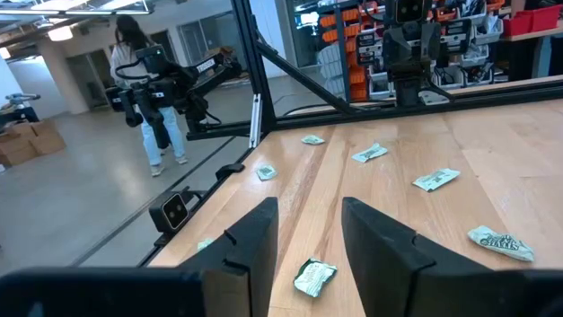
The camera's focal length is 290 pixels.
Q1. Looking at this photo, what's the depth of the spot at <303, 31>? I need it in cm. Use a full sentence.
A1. The distance from the camera to the spot at <303, 31> is 459.7 cm.

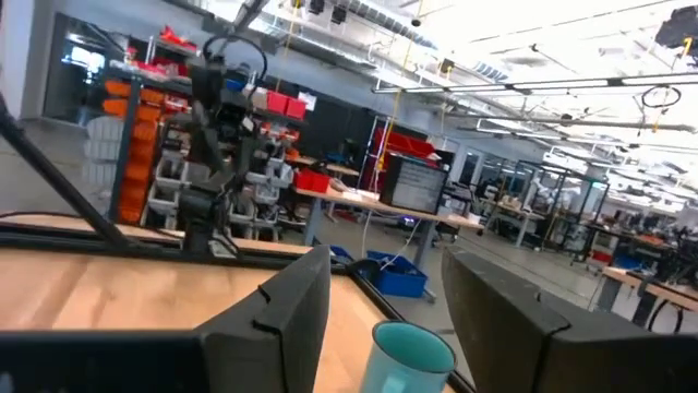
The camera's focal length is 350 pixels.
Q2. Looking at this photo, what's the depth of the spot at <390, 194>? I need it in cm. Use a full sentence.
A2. The distance from the camera to the spot at <390, 194> is 268.5 cm.

